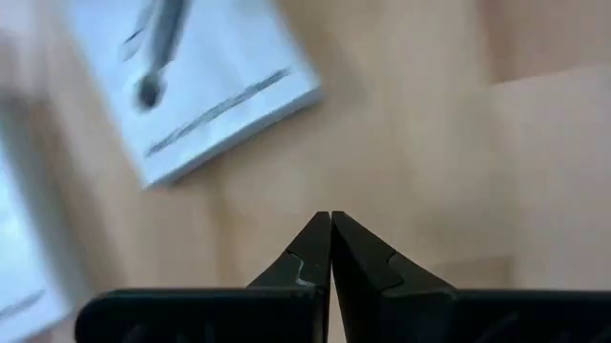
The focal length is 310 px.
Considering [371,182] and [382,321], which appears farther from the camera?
[371,182]

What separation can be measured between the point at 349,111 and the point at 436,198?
0.054 metres

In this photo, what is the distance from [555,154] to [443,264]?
67mm

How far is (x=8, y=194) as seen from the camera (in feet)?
0.456

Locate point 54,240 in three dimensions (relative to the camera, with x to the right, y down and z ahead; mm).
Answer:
(-118, 31, 142)

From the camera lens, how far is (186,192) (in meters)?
0.147

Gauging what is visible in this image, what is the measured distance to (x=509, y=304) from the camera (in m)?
0.035

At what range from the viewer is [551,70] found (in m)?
0.132

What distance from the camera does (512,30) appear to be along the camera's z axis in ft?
0.444

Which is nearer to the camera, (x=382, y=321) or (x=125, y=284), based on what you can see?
(x=382, y=321)

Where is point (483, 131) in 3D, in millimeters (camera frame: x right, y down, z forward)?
(77, -19, 134)

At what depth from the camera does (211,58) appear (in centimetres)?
14.0

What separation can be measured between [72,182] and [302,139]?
0.388ft

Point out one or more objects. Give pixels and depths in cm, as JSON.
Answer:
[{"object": "packet", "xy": [210, 86], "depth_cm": 13.8}]

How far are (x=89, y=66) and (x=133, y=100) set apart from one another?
38mm

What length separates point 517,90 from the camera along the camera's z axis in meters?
0.134

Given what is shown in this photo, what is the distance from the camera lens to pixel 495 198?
0.432 ft
